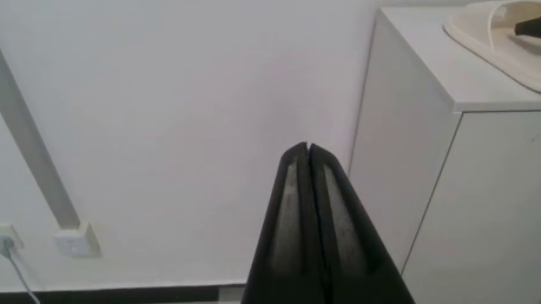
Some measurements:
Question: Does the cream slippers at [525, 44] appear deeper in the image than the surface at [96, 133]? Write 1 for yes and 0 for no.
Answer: 0

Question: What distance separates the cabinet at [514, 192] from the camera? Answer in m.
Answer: Approx. 0.37m.

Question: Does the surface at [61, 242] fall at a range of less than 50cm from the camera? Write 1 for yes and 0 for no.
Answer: 0

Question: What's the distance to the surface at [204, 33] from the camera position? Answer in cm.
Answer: Approx. 51cm.

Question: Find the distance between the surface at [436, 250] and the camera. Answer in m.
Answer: Approx. 0.41m.

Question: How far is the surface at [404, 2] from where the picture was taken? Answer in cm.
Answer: Approx. 51cm.

